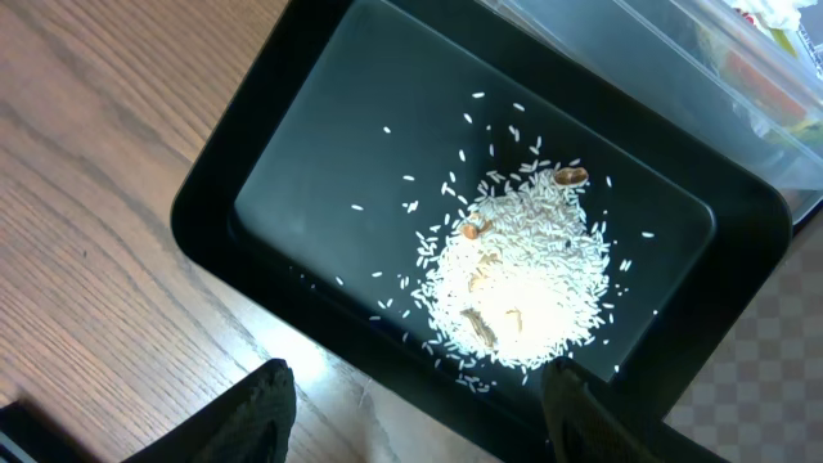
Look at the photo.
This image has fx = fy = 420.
**How far from the tips of my gripper is the black tray @ (x=333, y=167)? Give it in inches.**
6.9 in

